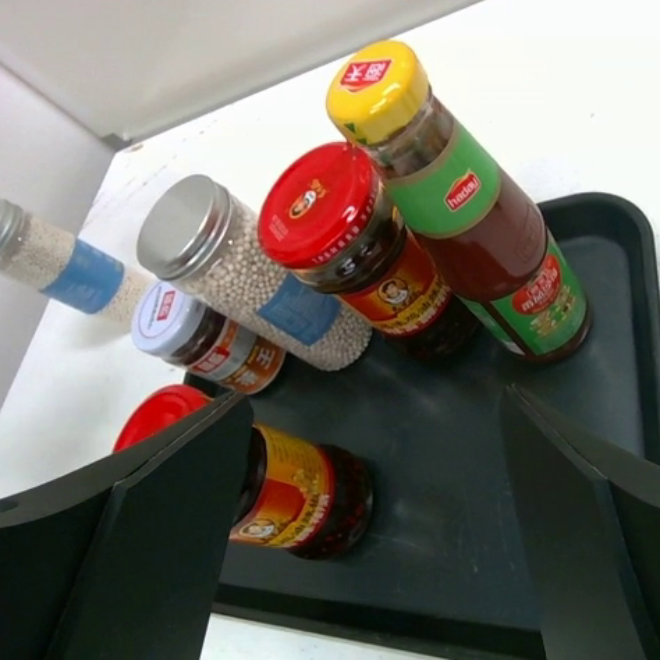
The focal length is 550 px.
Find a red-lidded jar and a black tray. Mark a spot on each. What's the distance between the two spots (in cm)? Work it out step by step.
Red-lidded jar: at (332, 227), depth ≈ 23.5 cm
Black tray: at (435, 584), depth ≈ 28.6 cm
Offset in the image plane ≈ 18.3 cm
Depth offset = 28.6 − 23.5 = 5.1 cm
Total distance = √(offset in the image plane² + depth offset²) = √(18.3² + 5.1²) = 19.0 cm
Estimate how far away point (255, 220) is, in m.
0.298
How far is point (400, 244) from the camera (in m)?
0.262
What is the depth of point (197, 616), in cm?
10.9
